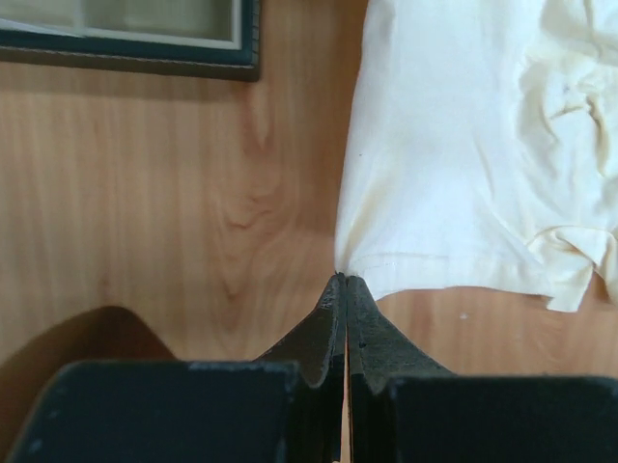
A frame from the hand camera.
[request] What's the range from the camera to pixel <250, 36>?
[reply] 17.0 cm
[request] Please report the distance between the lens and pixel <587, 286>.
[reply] 24.2 cm
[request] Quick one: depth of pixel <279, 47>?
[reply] 21.5 cm
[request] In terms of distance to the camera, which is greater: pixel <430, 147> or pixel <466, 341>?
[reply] Pixel <466, 341>
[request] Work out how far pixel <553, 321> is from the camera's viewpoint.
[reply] 25.1 cm
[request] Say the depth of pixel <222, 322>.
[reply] 24.4 cm
